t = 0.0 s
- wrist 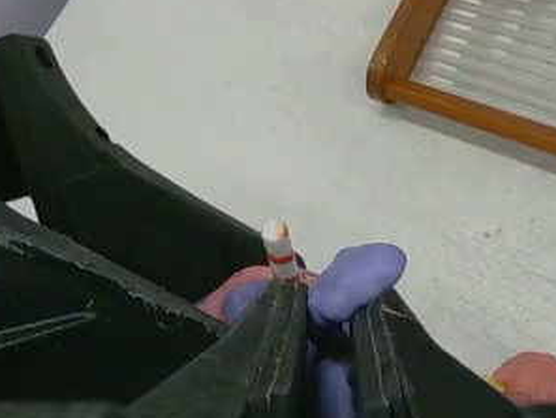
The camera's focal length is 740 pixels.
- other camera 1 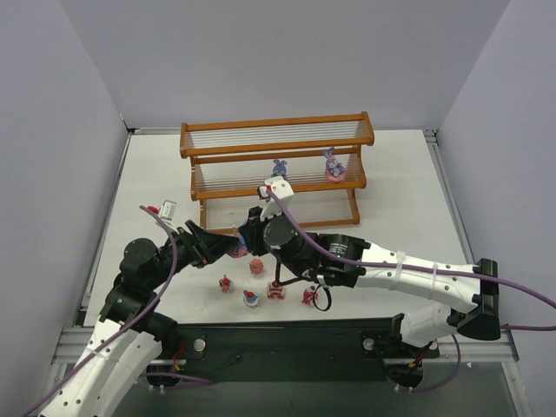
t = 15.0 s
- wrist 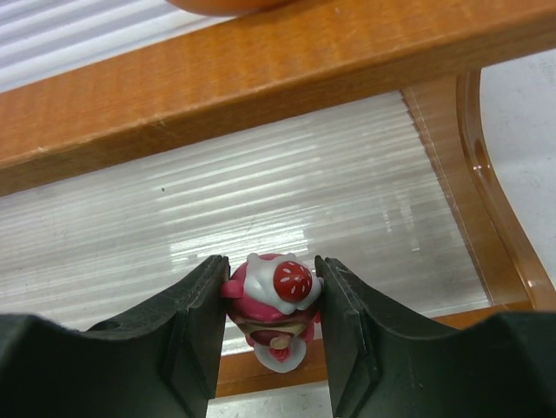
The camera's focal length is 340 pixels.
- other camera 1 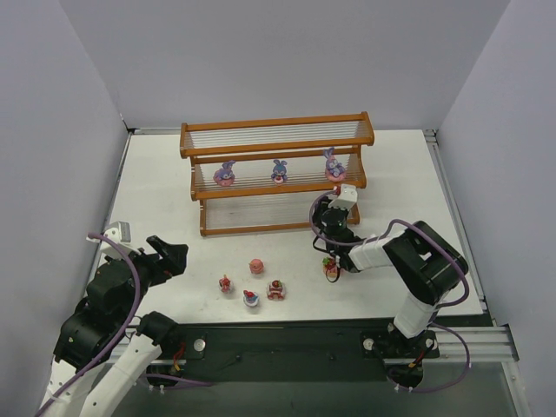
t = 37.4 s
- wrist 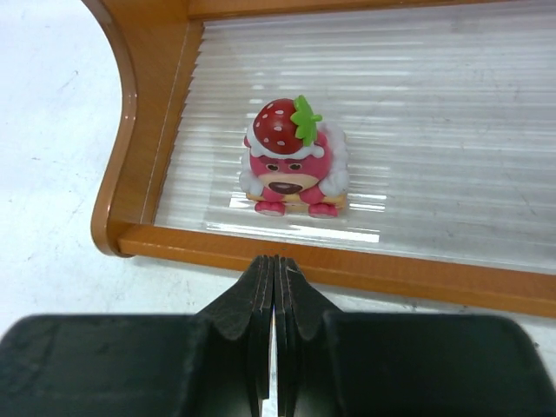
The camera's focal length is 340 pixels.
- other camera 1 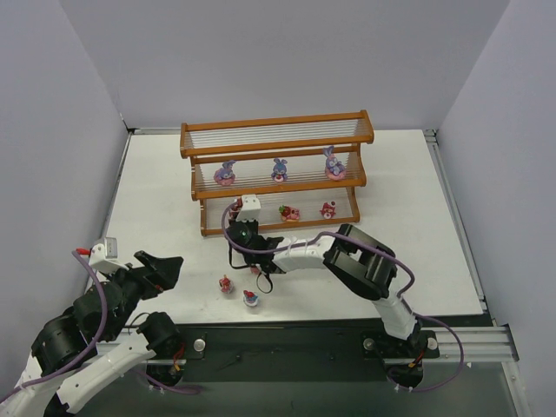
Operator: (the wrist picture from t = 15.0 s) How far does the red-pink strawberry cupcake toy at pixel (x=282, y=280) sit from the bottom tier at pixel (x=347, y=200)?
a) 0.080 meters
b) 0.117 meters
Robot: b
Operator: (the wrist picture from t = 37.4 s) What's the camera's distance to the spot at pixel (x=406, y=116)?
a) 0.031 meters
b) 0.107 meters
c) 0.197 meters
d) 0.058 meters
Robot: c
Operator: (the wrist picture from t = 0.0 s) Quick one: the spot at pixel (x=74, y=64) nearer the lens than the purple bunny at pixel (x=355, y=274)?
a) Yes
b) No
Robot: b
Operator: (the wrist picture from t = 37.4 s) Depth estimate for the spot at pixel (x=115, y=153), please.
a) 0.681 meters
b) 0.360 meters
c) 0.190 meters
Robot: c
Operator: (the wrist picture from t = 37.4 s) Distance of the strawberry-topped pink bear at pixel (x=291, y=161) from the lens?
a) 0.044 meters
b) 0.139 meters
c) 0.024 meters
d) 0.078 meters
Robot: b
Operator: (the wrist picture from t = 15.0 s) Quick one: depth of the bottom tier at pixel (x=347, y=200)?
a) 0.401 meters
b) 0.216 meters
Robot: b
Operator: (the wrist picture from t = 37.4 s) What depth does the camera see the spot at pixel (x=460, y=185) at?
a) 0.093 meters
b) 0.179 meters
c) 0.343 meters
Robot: b
